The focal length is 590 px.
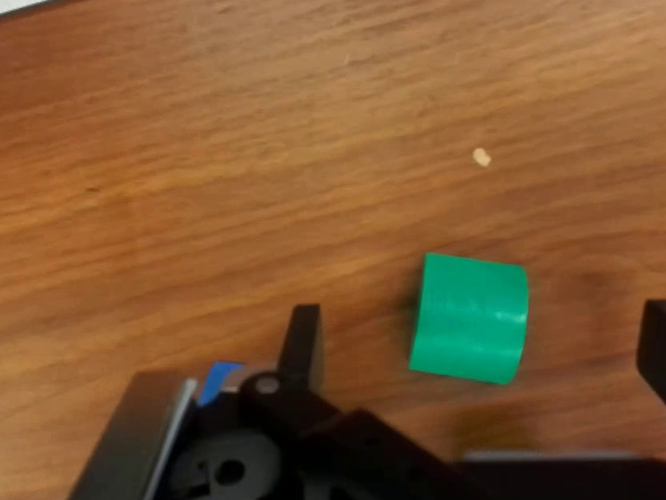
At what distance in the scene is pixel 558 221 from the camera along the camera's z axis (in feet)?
0.580

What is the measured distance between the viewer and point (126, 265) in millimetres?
199

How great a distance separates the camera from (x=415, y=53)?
177mm

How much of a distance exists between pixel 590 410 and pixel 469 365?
1.85 inches

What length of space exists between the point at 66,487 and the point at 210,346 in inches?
2.84

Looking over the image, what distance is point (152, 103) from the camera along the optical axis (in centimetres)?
19.1

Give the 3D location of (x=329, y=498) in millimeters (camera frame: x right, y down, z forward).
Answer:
(0, 40, 95)

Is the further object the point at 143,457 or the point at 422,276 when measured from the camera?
the point at 422,276

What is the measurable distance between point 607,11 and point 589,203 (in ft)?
0.184

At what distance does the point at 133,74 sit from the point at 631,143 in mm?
155

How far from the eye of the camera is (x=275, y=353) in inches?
7.62

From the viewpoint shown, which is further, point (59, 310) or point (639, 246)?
point (59, 310)

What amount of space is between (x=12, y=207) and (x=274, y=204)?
86 mm

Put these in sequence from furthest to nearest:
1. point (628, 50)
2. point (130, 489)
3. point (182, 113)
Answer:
point (182, 113) > point (628, 50) > point (130, 489)

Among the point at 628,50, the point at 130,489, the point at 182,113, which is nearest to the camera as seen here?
the point at 130,489

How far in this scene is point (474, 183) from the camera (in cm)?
17.9

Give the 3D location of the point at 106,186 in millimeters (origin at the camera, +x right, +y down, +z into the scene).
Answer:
(-72, -20, 197)

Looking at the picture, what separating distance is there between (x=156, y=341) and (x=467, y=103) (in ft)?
0.415

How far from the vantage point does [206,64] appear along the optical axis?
0.614 feet

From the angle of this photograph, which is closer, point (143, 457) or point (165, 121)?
point (143, 457)

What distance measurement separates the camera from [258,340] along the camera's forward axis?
0.194 metres

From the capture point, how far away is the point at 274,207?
190 mm

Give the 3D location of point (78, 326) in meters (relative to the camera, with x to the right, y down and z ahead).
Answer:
(-0.084, 0.026, 0.203)
